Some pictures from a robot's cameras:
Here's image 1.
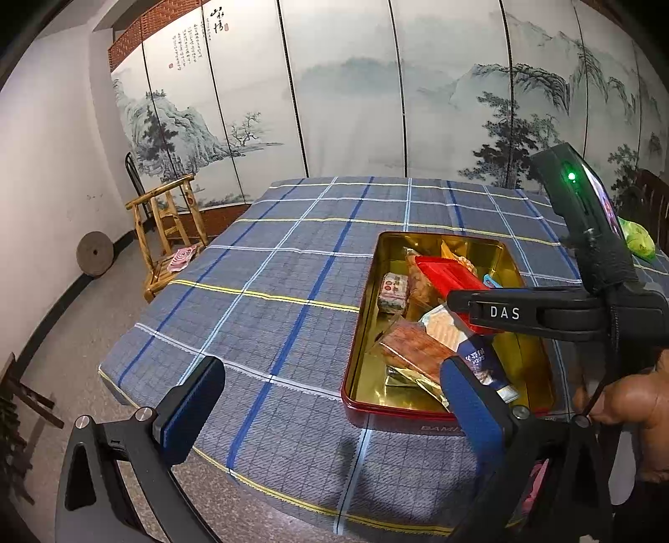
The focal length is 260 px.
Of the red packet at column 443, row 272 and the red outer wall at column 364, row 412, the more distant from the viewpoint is the red packet.
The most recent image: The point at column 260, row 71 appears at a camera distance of 905 mm.
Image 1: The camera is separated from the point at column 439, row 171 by 1029 mm.
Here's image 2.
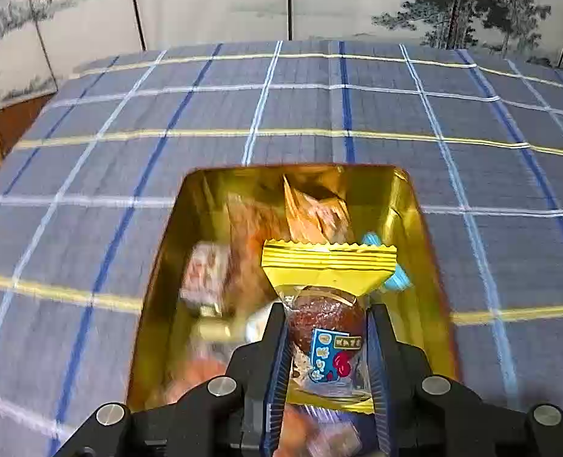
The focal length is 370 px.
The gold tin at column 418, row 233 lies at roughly 240 mm from the camera.
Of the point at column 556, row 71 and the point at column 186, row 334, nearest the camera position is the point at column 186, row 334.
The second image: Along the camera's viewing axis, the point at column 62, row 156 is 409 mm out.
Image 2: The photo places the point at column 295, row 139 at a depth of 388 mm.
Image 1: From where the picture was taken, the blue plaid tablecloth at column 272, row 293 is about 340 mm away.
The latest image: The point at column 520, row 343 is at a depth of 220 mm.
